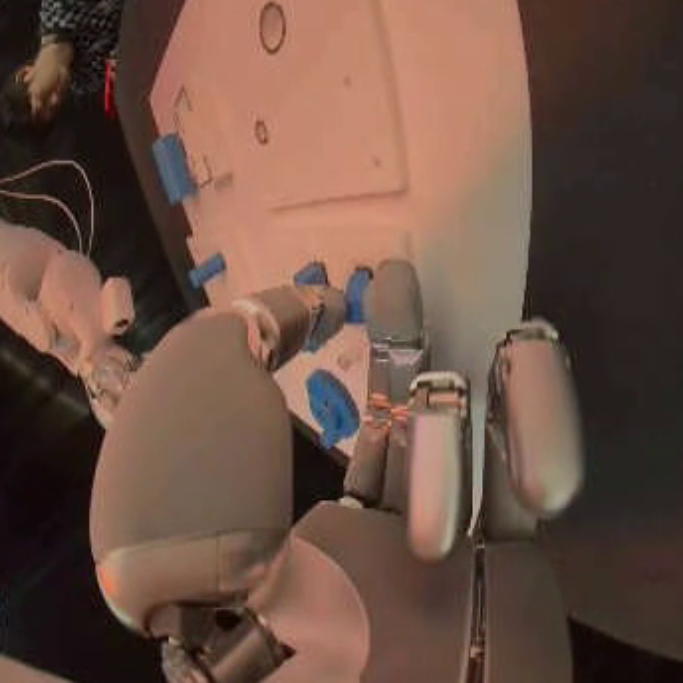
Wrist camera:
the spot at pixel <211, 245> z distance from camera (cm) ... 28.6
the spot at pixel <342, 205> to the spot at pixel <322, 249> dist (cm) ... 3.0
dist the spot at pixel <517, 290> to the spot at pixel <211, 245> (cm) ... 30.3
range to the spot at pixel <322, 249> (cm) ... 16.2
